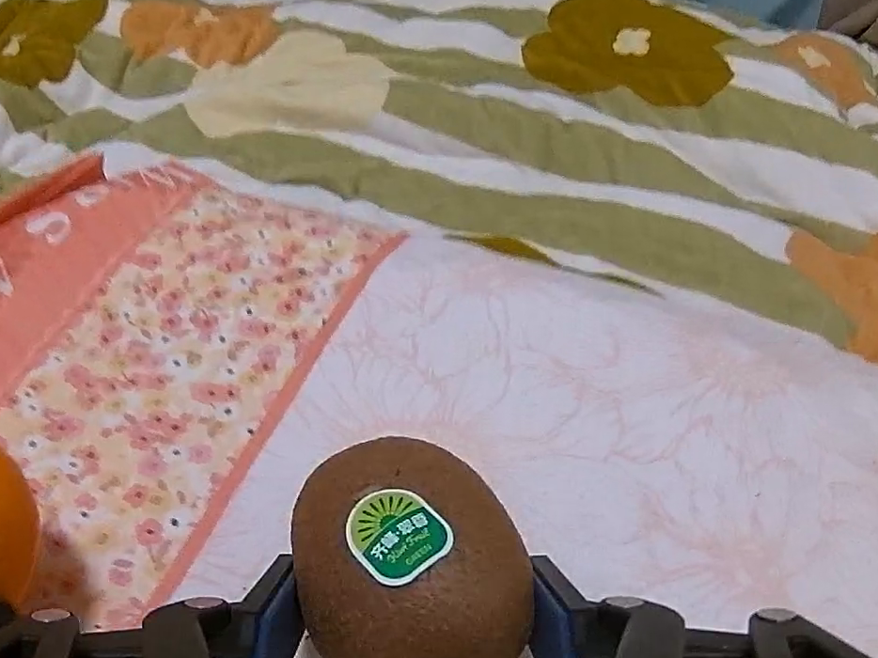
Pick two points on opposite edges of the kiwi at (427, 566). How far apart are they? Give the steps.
Actual size ~ 4.2 cm
Edges: (301, 603), (520, 539)
Size in the image = sqrt((520 - 301)**2 + (603 - 539)**2) = 228 px
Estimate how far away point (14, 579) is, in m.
0.148
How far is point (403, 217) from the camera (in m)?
0.625
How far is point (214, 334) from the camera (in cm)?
25.8
